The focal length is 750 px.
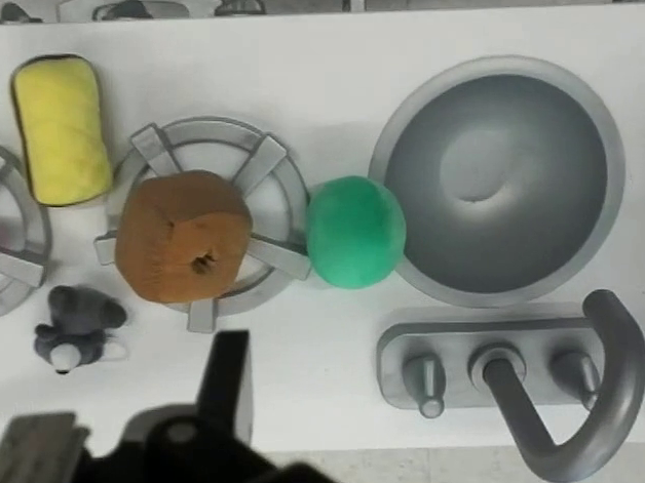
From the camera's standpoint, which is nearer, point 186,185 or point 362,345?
point 186,185

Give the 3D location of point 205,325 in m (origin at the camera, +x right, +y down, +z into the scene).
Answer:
(-0.080, 0.058, 0.514)

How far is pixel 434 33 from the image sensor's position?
48.6 centimetres

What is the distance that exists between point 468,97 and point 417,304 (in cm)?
14.7

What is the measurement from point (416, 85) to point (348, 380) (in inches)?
8.54

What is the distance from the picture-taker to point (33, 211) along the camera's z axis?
49.1cm

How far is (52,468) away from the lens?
10.2cm

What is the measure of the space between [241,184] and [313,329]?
0.125 m

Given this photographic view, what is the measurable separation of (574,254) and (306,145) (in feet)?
0.653

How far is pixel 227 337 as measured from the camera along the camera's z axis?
149mm

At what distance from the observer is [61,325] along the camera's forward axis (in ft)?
1.644

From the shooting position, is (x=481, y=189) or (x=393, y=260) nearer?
(x=393, y=260)

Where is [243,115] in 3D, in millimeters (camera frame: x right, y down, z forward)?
(-51, -82, 496)

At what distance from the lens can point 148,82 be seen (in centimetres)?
48.9

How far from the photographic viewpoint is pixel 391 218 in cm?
46.4

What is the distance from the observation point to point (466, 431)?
1.828 ft

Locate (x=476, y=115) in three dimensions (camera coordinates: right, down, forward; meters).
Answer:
(0.105, -0.086, 0.518)

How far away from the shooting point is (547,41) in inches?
19.18

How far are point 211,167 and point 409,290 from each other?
16.3cm

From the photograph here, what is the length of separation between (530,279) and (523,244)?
27 mm
